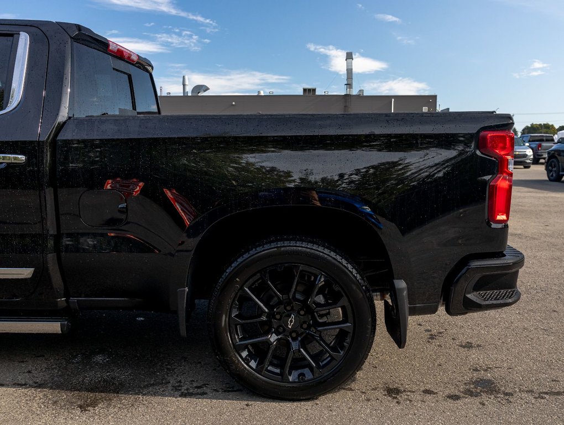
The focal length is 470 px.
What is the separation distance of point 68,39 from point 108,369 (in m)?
2.02

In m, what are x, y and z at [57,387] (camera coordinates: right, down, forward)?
(-1.33, 1.03, 2.77)

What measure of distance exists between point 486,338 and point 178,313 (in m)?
2.30

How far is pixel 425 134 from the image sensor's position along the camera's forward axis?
2492mm

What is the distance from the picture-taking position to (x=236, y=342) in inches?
103

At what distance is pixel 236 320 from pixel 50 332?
1051 mm

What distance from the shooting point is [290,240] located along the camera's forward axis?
2.53 meters

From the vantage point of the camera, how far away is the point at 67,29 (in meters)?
2.73

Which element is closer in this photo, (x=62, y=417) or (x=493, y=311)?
(x=62, y=417)

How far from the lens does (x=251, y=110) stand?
27.5m

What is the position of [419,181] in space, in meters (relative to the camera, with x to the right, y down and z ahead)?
(0.73, -0.17, 2.50)

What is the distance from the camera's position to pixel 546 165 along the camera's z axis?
1811cm

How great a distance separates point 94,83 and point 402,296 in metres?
2.26

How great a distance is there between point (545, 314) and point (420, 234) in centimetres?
218

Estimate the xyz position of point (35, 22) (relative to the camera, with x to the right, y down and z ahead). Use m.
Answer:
(-1.42, -1.10, 2.70)

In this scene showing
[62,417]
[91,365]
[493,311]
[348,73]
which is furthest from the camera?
[348,73]

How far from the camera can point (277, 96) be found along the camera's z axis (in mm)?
29078

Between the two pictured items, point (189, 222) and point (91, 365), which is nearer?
point (189, 222)

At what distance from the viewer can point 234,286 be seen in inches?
99.6

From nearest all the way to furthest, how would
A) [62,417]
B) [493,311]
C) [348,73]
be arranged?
[62,417]
[493,311]
[348,73]

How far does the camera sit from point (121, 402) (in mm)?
2607

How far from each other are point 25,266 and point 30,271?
4 cm

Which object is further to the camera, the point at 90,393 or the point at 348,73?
the point at 348,73
